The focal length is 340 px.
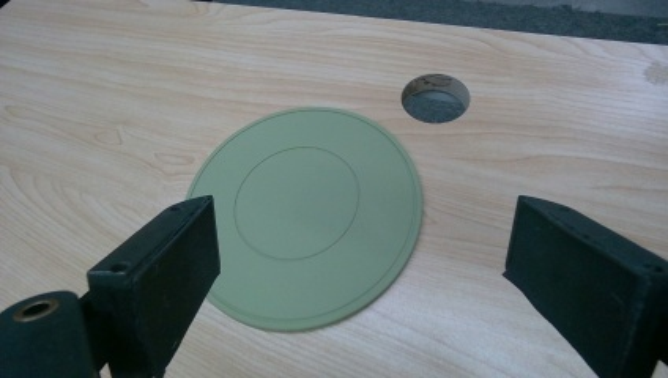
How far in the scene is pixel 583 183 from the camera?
20.7cm

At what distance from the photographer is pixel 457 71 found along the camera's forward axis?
0.265 m

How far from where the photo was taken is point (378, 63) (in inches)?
11.13

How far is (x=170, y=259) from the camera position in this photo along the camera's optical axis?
71 mm

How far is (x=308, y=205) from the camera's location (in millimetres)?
226

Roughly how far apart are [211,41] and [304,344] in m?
0.290

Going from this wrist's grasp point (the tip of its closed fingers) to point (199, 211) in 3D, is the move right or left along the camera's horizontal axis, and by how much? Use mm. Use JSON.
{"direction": "left", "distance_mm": 42}

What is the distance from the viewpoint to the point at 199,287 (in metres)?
0.084

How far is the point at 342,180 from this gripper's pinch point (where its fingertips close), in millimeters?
118

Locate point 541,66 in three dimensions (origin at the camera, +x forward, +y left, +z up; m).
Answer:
(0.256, -0.156, 0.092)

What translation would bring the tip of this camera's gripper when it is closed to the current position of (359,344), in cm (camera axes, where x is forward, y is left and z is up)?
(6.9, -0.5, -7.6)

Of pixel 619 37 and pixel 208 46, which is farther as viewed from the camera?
pixel 619 37

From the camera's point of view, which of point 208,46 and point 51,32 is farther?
point 51,32

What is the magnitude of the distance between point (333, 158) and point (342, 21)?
15.5 centimetres

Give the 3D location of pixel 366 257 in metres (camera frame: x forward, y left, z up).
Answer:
(0.202, -0.019, -0.041)

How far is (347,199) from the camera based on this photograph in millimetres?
223

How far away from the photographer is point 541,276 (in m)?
0.084

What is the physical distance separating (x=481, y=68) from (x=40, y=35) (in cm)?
47.1

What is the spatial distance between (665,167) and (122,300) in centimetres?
27.9

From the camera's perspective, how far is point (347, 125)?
25.2 cm

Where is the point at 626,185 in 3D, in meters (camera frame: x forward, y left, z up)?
(0.203, -0.175, 0.002)

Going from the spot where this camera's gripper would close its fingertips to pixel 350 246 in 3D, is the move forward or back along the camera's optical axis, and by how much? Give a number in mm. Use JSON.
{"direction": "forward", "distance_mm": 95}

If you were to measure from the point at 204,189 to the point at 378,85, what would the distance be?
155mm

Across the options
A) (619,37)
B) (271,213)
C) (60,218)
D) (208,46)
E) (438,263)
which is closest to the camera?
(438,263)

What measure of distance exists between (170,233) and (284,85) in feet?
0.764

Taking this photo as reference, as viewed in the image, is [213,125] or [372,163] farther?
[213,125]

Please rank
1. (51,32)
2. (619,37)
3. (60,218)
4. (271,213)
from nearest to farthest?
1. (271,213)
2. (60,218)
3. (51,32)
4. (619,37)
